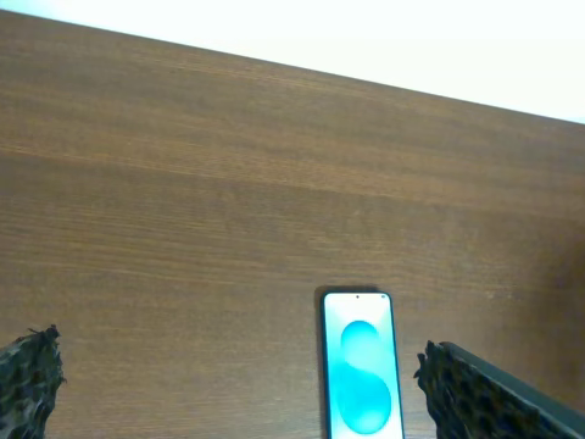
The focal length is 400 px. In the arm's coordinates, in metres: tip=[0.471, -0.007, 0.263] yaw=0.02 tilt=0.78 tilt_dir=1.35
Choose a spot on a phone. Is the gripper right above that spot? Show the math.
Phone: at (362, 400)
Where the gripper would land: (173, 346)
Gap right in the picture ≈ 0.179 m
Gap up in the picture ≈ -0.048 m
Picture right, in the arm's axes = (cos(yaw), sin(yaw)) = (cos(0.02), sin(0.02)) = (1.000, 0.020)
Picture up, in the arm's axes = (-sin(yaw), cos(yaw)) = (-0.020, 1.000)
Move = gap right × picture right + gap up × picture up = 0.179 × (1.000, 0.020) + (-0.048) × (-0.020, 1.000) = (0.180, -0.044) m
Goal = tip + move = (0.471, -0.007) + (0.180, -0.044) = (0.651, -0.051) m
Distance to move = √(0.180² + (-0.044)²) = 0.185 m
Lined up (within 0.02 m)? 0.185 ≥ 0.02, so no
